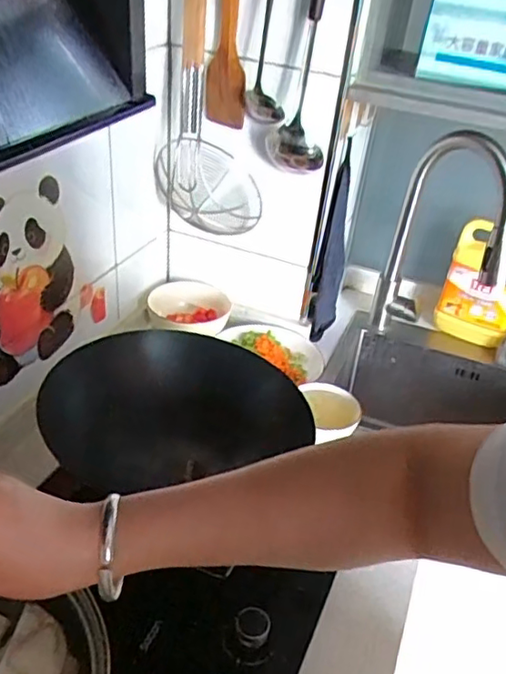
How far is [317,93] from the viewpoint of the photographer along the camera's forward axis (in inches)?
40.60

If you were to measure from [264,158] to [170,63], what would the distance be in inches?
8.50

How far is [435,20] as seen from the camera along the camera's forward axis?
0.96 meters

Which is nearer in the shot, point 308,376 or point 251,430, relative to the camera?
point 251,430

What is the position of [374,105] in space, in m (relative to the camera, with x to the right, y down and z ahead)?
(0.195, -0.367, 1.023)

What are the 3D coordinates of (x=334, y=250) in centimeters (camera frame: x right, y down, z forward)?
(15.7, -16.2, 119.6)

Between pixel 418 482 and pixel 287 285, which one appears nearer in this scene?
pixel 418 482

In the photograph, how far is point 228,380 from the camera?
82.1cm

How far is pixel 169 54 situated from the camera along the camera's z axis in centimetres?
104.4

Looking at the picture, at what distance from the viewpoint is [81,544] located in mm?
347

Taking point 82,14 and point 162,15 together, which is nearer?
point 82,14

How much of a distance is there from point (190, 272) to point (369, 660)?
2.710ft

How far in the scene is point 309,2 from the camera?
94.8cm

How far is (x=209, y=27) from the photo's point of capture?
1.01 m

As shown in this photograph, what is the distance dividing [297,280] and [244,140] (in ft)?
0.91

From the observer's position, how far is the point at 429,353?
1300 millimetres

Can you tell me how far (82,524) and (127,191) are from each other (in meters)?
0.85

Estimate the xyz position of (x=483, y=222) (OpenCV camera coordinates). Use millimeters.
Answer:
(468, -227, 1265)

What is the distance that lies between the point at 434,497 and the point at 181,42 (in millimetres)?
918

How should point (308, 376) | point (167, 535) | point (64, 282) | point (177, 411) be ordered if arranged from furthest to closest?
point (308, 376), point (64, 282), point (177, 411), point (167, 535)

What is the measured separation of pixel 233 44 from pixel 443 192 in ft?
1.56

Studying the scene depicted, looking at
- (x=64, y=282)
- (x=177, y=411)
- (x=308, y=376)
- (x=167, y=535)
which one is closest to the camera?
(x=167, y=535)

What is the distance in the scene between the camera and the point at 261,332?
1.20 metres
